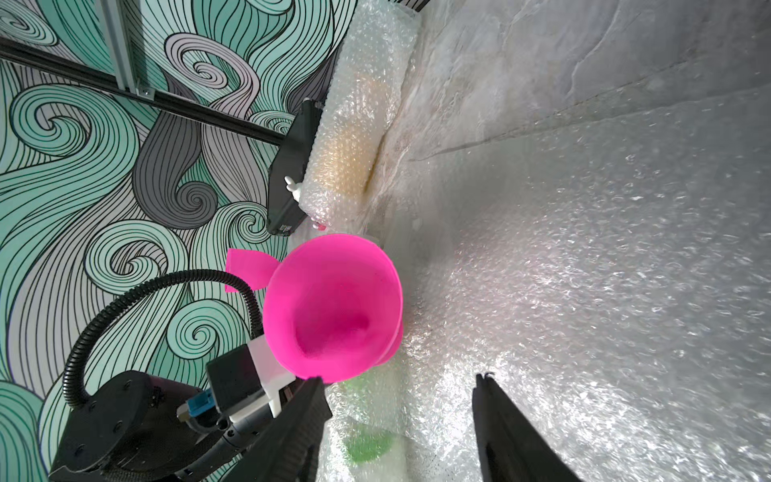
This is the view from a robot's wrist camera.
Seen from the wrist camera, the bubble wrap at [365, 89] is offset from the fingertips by 41 mm to the left.
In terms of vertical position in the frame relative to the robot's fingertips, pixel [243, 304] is further up.
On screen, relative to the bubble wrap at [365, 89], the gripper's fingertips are lower.
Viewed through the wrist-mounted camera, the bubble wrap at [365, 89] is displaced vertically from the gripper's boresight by 94 mm up.
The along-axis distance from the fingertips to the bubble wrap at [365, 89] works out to 376 mm.
